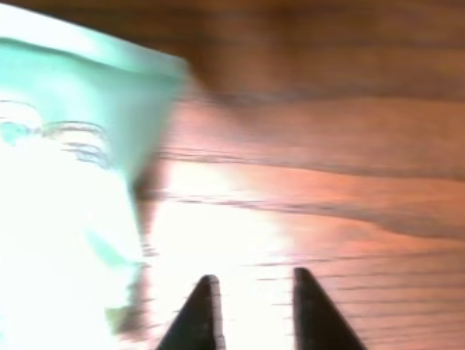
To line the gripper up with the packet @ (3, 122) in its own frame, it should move 0.069 m left and 0.024 m up.
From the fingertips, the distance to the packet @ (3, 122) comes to 0.087 m.
